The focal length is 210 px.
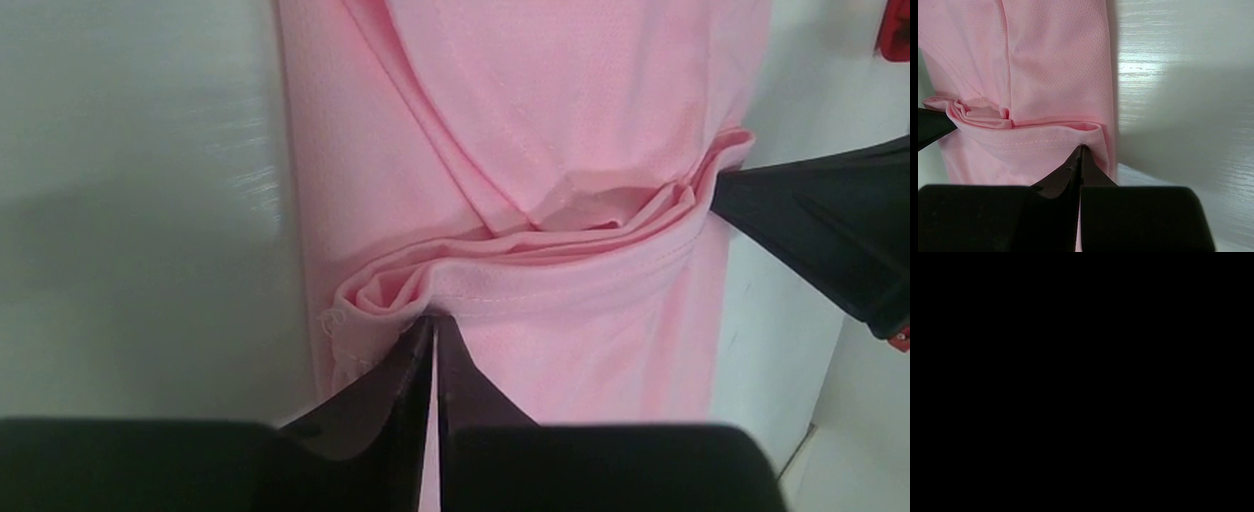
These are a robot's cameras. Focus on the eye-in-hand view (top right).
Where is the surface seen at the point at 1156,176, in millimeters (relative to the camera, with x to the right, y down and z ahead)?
(42, 33, 132)

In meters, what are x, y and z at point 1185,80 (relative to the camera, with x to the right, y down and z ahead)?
(0.049, -0.023, 0.107)

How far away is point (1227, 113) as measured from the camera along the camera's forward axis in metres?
0.103

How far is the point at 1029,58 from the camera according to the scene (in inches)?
5.49

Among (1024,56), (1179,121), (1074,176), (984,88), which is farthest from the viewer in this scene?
(984,88)

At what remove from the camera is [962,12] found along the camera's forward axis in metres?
0.160

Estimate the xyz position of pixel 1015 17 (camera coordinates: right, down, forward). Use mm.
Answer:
(-49, -70, 133)

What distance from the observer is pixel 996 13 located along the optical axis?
5.58 inches

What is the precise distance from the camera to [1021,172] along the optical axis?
187 mm

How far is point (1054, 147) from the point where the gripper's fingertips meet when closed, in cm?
2.2

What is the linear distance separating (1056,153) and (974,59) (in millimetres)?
106

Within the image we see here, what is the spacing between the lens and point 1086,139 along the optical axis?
0.448 ft

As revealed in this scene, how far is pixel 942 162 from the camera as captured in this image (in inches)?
11.10

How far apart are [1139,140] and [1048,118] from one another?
0.067m

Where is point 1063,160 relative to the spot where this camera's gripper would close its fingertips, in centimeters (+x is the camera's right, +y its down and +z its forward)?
(-1.5, 0.9, 1.0)

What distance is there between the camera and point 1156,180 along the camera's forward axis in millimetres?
133

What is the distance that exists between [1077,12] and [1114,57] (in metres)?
0.032

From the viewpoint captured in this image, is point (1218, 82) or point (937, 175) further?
point (937, 175)

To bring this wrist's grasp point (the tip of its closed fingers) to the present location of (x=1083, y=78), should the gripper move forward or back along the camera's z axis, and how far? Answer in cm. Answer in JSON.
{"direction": "back", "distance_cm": 2.2}

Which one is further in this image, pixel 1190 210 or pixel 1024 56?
pixel 1024 56

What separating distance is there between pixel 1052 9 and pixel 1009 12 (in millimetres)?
36

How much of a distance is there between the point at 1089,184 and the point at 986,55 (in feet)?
0.457

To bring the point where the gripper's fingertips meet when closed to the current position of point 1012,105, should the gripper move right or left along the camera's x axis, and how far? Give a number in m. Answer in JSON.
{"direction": "left", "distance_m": 0.055}

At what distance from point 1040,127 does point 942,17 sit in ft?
0.437

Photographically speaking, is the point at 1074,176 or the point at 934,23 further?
the point at 934,23

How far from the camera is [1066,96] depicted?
138 mm

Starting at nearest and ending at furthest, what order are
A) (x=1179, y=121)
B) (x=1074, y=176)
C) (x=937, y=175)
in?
(x=1074, y=176) < (x=1179, y=121) < (x=937, y=175)
